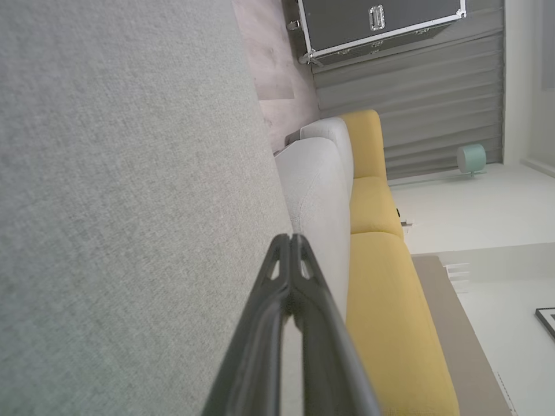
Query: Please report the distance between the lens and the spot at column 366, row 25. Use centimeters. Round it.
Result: 215 cm from the camera.
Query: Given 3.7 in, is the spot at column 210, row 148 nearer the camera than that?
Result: No
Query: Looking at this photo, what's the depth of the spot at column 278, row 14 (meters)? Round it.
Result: The spot at column 278, row 14 sits about 2.09 m away.
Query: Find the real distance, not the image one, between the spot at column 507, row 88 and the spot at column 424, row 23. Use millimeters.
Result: Estimated: 1631 mm.
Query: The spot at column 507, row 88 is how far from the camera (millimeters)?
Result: Around 2906 mm.
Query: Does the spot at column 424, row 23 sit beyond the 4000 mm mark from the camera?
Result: No
